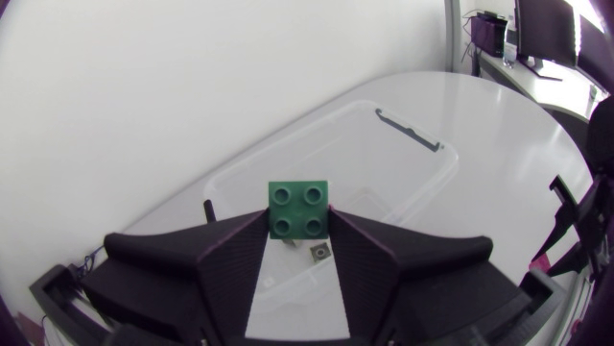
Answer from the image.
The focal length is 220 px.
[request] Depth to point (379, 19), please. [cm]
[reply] 66.3 centimetres.
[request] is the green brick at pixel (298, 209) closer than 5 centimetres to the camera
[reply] nope
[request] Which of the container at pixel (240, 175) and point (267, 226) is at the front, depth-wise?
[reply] That's point (267, 226).
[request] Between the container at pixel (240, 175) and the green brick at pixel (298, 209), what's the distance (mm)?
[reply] Roughly 202 millimetres in a straight line.
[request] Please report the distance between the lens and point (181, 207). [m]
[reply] Point (181, 207) sits about 0.513 metres away.
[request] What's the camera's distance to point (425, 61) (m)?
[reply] Looks like 0.956 metres.
